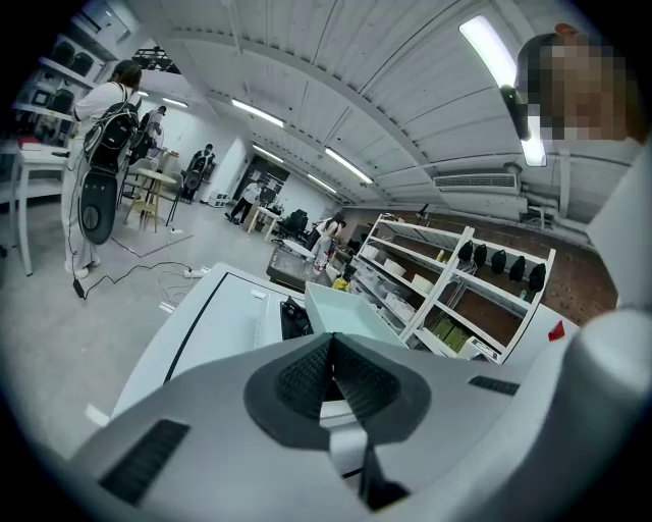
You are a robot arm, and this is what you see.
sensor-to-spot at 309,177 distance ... 4.7 m
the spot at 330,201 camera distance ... 5.1 m
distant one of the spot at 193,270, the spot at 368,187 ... the spot at 368,187
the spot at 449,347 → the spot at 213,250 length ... 3.5 m
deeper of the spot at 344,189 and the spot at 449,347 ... the spot at 344,189
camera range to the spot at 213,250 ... 2.1 m
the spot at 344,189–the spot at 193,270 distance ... 4.8 m
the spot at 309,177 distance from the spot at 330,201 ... 1.1 m
